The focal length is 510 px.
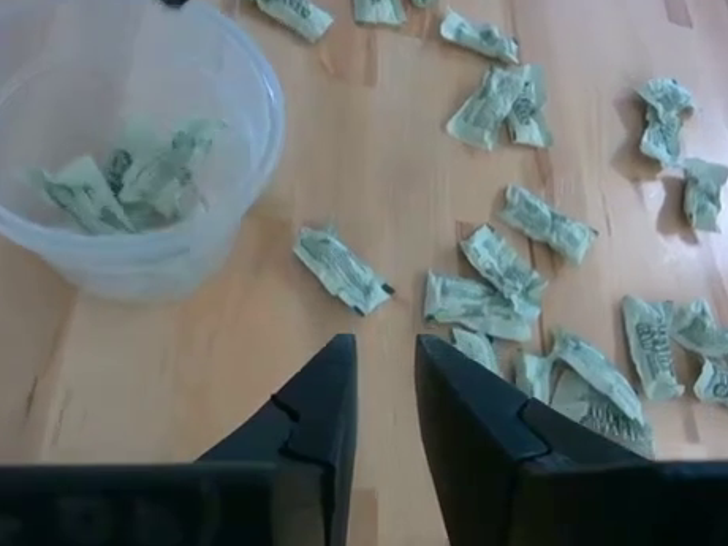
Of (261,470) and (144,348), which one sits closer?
(261,470)

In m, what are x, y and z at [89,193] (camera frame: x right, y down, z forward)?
(-0.109, -0.031, 0.201)

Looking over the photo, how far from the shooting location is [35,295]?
0.683 feet

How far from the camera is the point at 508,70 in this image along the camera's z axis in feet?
1.057

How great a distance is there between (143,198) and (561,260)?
0.216 m

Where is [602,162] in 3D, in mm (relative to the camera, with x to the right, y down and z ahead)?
(149, -70, 328)

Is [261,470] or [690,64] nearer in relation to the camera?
[261,470]

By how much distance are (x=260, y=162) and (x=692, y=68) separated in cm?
38.1

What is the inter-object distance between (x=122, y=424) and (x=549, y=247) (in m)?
0.231

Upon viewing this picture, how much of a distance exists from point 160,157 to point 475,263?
157 millimetres

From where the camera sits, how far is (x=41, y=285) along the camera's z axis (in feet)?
0.690

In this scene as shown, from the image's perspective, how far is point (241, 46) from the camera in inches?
7.08

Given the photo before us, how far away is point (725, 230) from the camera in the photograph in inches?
13.20

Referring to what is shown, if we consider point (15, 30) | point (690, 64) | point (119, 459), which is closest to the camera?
point (15, 30)

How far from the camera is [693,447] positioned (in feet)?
0.878

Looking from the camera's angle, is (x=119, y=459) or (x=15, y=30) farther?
(x=119, y=459)

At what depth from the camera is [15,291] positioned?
0.678 feet

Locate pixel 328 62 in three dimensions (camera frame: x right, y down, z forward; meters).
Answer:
(-0.021, -0.122, 0.299)

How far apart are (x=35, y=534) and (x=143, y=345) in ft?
0.624

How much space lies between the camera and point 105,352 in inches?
8.18

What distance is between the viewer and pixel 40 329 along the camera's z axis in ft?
0.669

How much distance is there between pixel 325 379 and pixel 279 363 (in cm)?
14.8

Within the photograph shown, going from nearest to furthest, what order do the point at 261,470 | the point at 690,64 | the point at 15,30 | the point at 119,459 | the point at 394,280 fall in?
the point at 261,470, the point at 15,30, the point at 119,459, the point at 394,280, the point at 690,64
